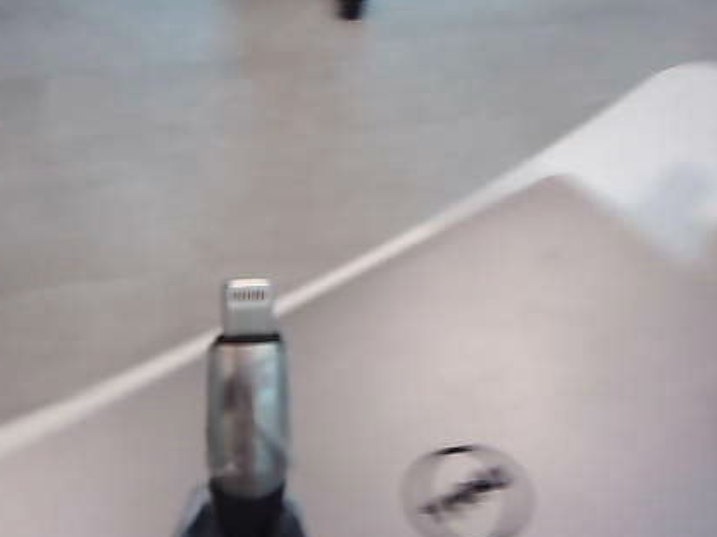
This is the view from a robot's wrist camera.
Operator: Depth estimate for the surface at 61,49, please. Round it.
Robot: 69 in
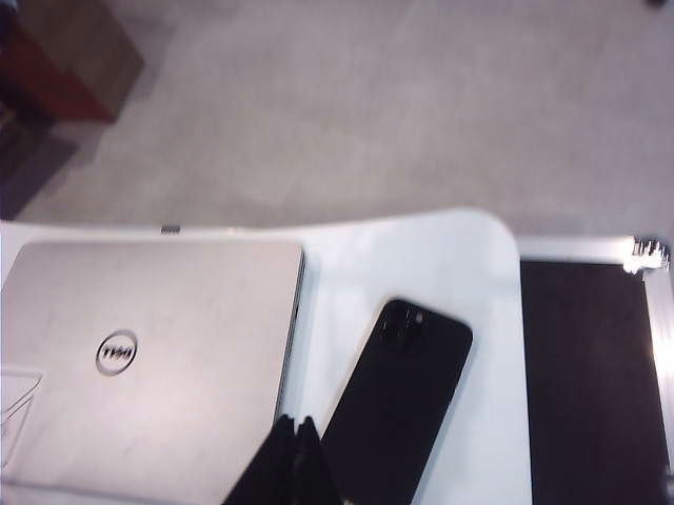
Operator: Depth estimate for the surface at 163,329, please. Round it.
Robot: 18 in
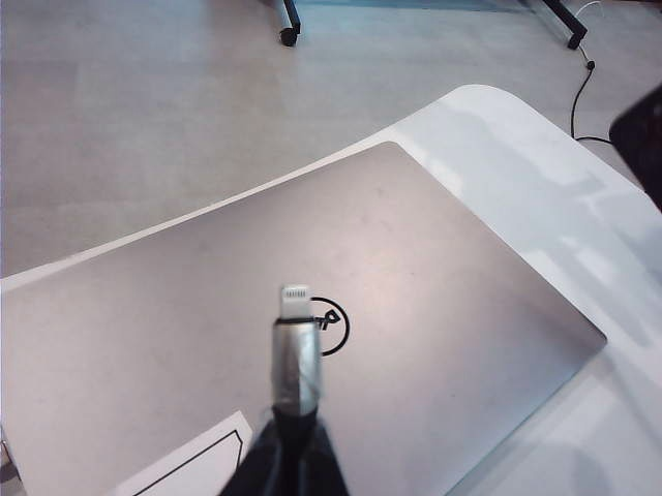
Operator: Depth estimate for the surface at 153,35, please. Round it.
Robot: 67 in
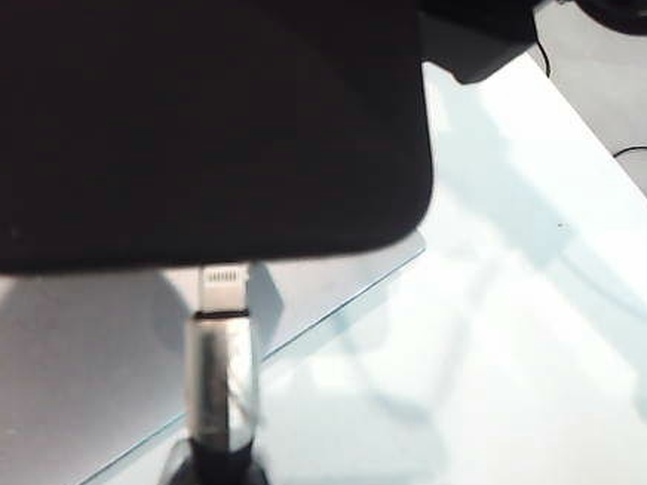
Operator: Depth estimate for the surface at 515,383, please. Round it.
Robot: 12 in
